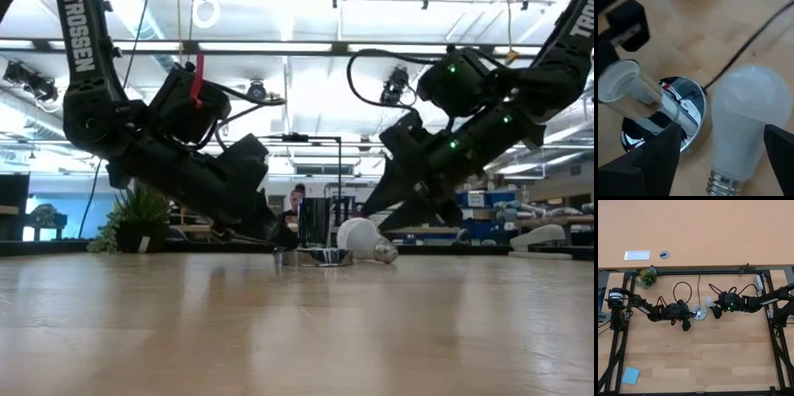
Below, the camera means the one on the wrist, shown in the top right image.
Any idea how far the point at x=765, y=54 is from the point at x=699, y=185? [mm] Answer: Roughly 152 mm in a straight line.
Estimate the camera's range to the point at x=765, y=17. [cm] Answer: Roughly 22.4 cm.
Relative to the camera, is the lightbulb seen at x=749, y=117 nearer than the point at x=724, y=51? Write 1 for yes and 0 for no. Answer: 1
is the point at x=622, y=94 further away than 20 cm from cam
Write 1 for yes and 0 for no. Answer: 0
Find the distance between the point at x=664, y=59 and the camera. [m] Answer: 0.261 m or so.
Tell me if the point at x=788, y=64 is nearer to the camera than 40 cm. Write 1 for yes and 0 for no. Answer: 1
